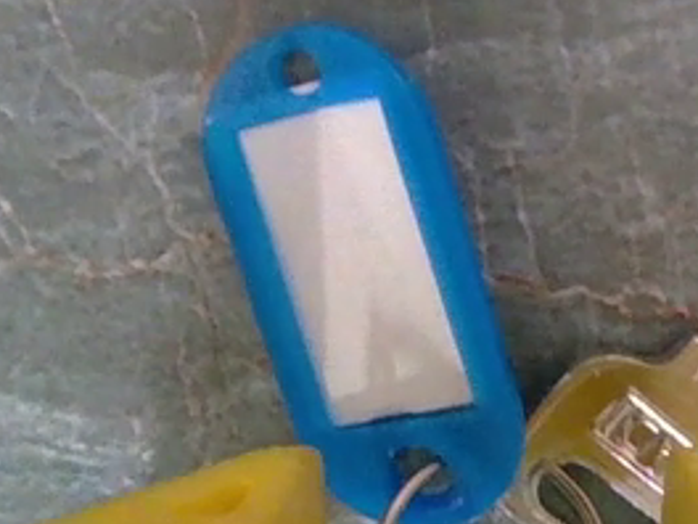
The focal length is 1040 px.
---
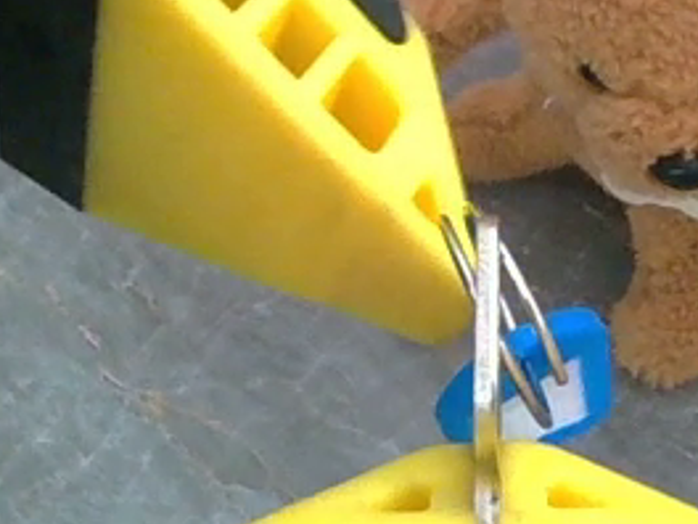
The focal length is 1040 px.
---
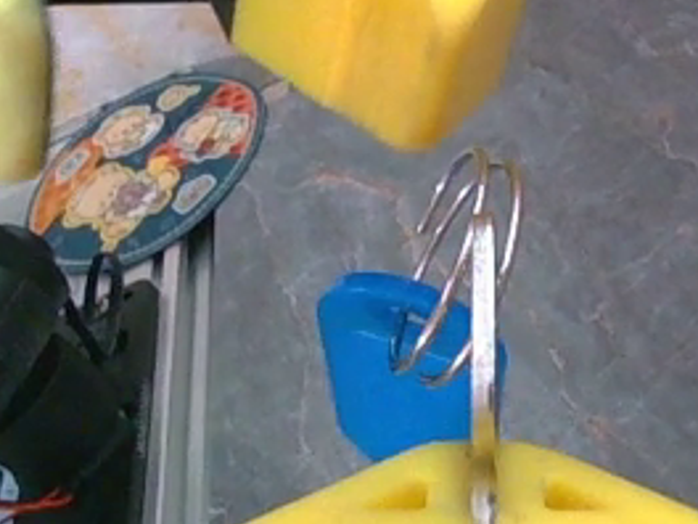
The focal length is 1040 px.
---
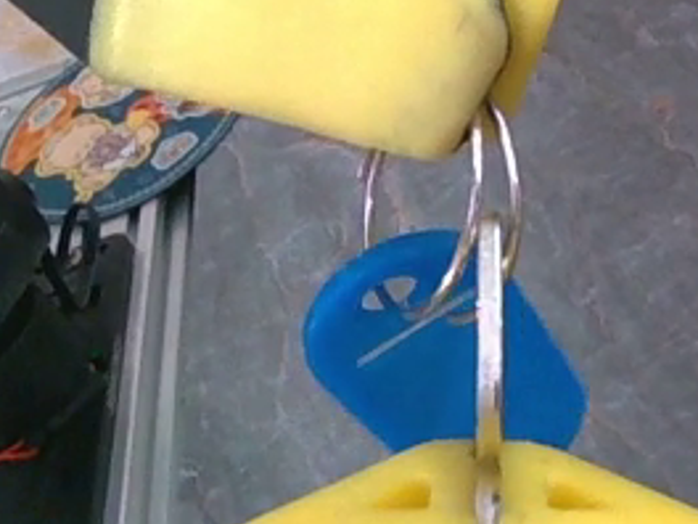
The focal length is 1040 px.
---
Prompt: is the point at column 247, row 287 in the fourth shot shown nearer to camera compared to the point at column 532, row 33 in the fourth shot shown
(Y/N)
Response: N

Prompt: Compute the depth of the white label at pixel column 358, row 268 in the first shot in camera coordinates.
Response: around 9.4 cm

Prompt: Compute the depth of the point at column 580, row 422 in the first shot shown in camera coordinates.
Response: around 10.0 cm

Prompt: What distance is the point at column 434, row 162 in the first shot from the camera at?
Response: around 9.1 cm

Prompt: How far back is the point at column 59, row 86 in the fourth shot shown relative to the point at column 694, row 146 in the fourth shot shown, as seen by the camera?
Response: around 25.8 cm

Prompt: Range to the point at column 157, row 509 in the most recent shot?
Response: around 49.7 cm

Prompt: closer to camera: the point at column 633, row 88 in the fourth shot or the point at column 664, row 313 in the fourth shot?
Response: the point at column 664, row 313 in the fourth shot

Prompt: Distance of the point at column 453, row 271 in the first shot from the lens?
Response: around 9.3 cm

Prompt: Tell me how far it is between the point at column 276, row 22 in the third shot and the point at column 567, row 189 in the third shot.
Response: around 41.3 cm

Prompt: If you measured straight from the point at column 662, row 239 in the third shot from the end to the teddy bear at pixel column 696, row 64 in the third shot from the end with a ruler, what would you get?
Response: around 12.1 cm

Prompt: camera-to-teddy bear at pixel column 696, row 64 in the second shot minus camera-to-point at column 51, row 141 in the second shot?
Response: around 12.7 cm

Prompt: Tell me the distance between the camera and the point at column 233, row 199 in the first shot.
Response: around 9.4 cm

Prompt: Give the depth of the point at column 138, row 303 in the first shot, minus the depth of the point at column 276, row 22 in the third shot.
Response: -3.2 cm

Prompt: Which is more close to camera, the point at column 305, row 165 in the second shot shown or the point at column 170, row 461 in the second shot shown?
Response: the point at column 305, row 165 in the second shot shown

